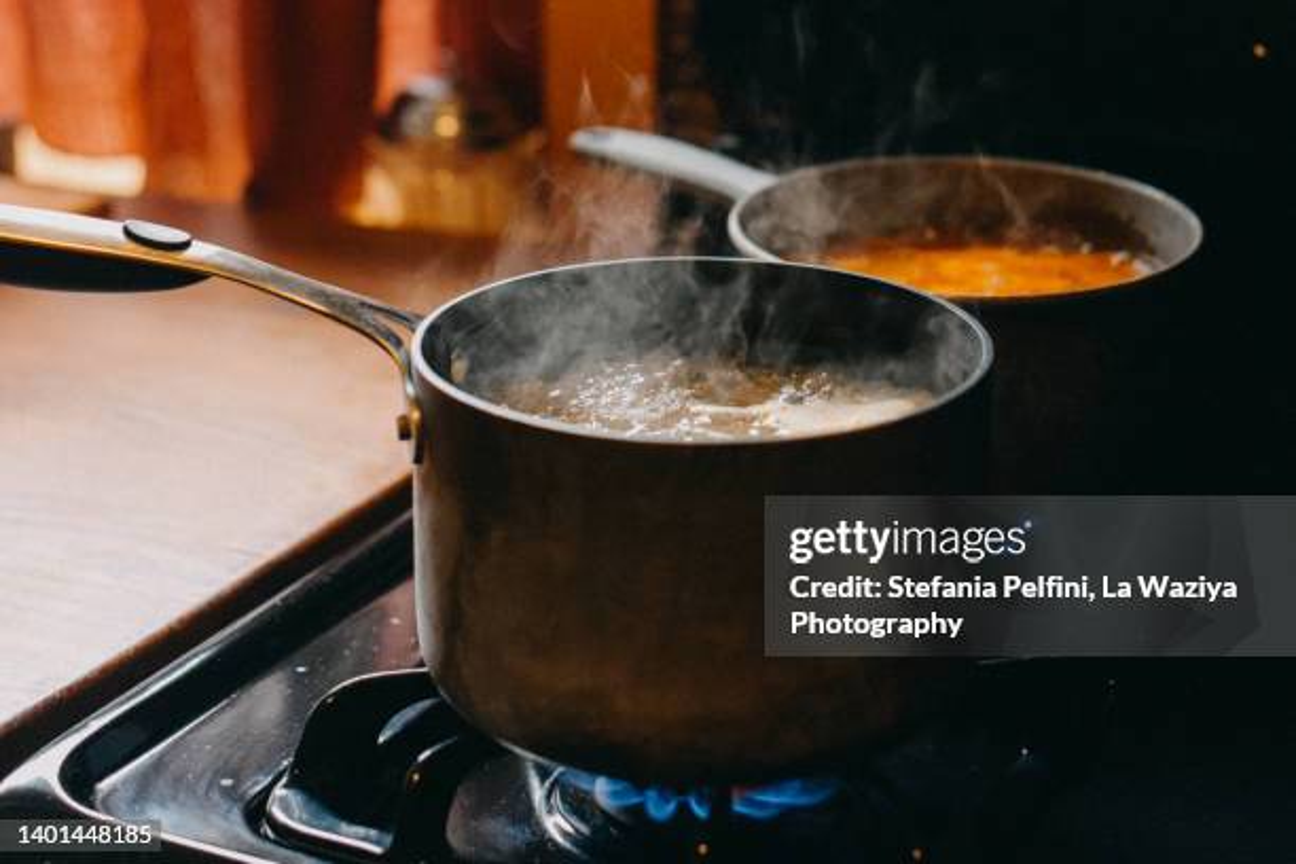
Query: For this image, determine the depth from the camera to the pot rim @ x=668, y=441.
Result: I'd estimate 68.6 cm.
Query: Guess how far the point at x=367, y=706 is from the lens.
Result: Looks like 83.8 cm.
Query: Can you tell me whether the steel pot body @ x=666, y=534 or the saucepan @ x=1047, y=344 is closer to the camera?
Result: The steel pot body is nearer.
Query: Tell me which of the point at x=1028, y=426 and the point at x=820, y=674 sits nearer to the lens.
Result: The point at x=820, y=674, by the look of it.
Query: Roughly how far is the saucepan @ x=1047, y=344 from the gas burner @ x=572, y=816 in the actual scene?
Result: Approximately 23.8 cm.
